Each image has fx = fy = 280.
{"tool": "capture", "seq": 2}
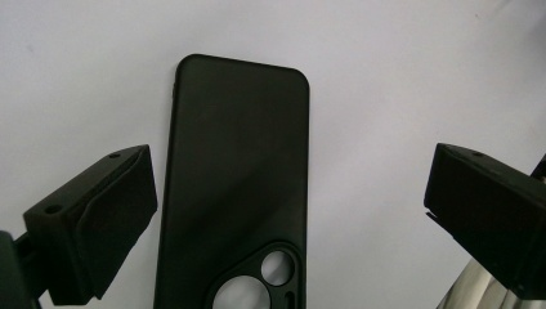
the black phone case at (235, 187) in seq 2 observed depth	15.0cm
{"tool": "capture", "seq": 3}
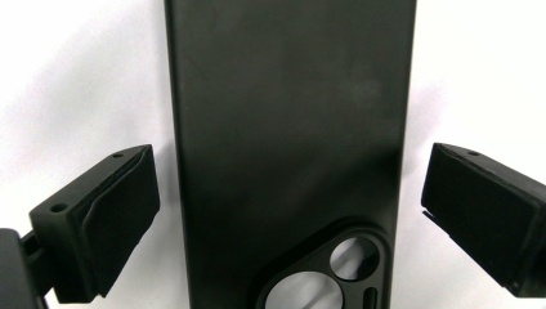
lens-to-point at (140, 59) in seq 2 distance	15.6cm
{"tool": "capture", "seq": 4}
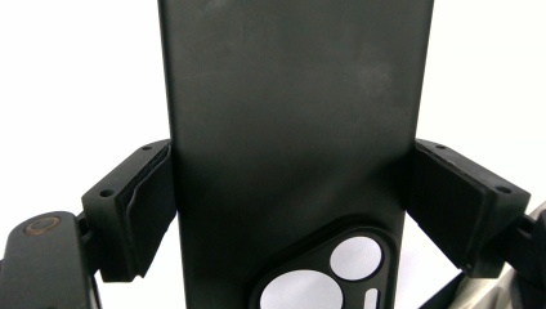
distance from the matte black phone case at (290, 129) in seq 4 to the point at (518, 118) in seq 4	16.2cm
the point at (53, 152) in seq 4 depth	15.7cm
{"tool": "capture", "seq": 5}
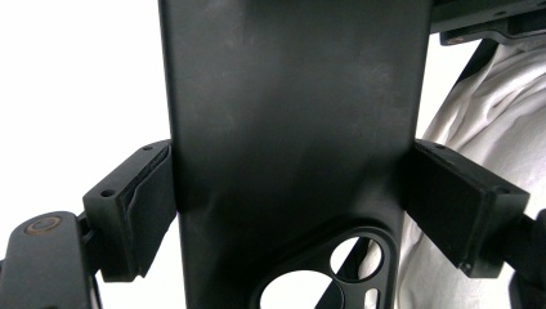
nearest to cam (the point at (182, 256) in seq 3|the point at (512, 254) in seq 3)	the point at (512, 254) in seq 3
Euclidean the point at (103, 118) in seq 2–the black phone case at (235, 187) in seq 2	7.8cm
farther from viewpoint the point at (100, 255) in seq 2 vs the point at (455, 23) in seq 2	the point at (455, 23) in seq 2
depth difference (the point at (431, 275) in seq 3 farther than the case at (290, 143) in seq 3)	2.9cm
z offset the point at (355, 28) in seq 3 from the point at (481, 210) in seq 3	2.2cm
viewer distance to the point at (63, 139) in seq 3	9.6cm
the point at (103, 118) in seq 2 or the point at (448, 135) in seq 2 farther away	the point at (448, 135) in seq 2
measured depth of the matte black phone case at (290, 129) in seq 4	7.9cm
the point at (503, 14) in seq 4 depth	15.0cm
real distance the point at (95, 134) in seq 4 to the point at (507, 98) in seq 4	23.5cm
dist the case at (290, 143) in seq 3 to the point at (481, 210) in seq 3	5.4cm
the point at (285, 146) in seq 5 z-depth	7.9cm
